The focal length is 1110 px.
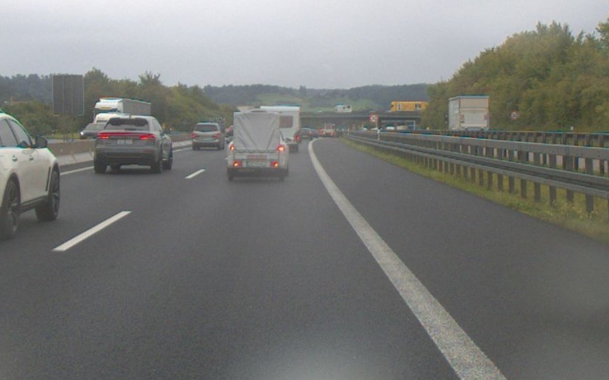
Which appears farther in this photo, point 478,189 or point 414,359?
point 478,189

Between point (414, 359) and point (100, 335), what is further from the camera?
point (100, 335)

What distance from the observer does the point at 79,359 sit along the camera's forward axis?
23.9 feet

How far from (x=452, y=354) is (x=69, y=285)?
4390 millimetres

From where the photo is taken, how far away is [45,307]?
941cm

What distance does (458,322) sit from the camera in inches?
348

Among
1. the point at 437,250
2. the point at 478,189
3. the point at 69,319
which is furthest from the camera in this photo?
the point at 478,189

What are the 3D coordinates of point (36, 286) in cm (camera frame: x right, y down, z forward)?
(-252, 86, 1049)

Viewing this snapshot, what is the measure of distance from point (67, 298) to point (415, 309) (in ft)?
10.0

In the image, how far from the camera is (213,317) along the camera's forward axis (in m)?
8.83

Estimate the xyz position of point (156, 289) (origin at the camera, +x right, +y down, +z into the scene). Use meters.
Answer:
(-1.39, 0.89, 10.50)

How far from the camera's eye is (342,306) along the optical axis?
30.7 ft

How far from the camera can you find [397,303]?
9.64 meters

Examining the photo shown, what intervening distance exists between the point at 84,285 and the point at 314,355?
148 inches

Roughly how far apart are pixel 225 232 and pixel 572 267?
563 centimetres

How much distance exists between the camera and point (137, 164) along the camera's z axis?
33.5m

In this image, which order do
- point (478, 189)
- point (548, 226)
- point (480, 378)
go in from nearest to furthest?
point (480, 378)
point (548, 226)
point (478, 189)

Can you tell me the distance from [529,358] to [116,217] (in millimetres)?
11486

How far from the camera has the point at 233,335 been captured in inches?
320

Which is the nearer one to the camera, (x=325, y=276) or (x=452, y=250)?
(x=325, y=276)

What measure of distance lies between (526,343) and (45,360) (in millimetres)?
3331

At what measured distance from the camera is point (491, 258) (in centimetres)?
1303

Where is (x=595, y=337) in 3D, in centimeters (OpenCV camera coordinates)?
(214, 103, 822)
